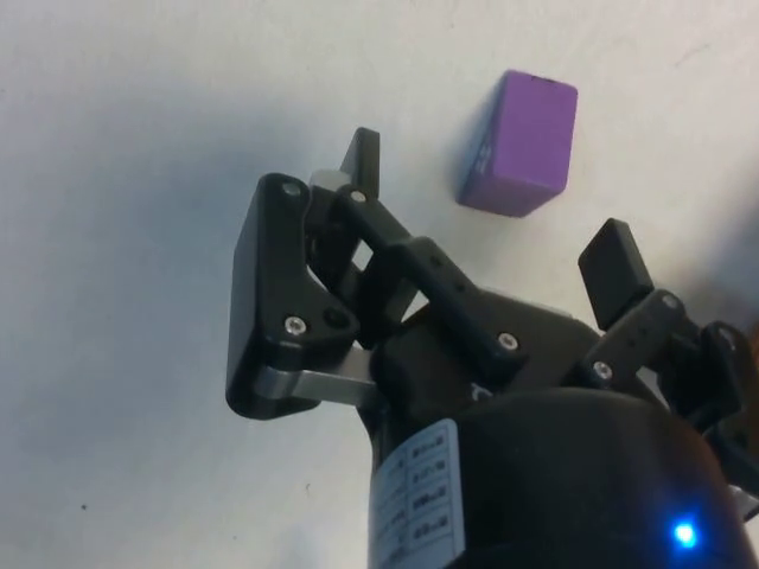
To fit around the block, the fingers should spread 3.4 cm.
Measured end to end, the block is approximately 5.7 cm.
